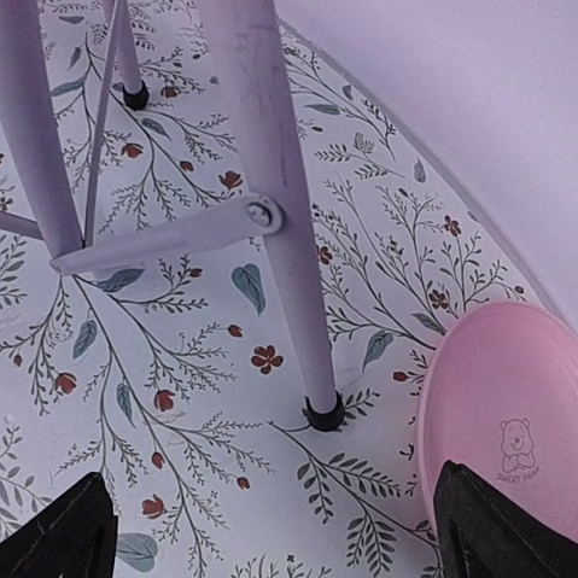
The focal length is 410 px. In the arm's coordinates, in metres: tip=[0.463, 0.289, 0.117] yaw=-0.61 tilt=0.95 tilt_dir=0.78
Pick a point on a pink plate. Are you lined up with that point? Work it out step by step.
Pink plate: pixel (517, 408)
Going straight down, the gripper lands at: (222, 491)
Gap right in the picture ~ 0.200 m
Gap up in the picture ~ 0.037 m
Picture right, in the arm's axes = (cos(yaw), sin(yaw)) = (cos(-0.61), sin(-0.61)) = (0.820, -0.573)
Picture up, in the arm's axes = (-sin(yaw), cos(yaw)) = (0.573, 0.820)
Move = gap right * picture right + gap up * picture up = 0.200 * (0.820, -0.573) + 0.037 * (0.573, 0.820) = (0.185, -0.084) m
New position = tip + move = (0.463, 0.289) + (0.185, -0.084) = (0.648, 0.205) m
Distance to move = sqrt(0.185**2 + (-0.084)**2) = 0.203 m
Lined up (within 0.02 m)? 0.203 >= 0.02, so no
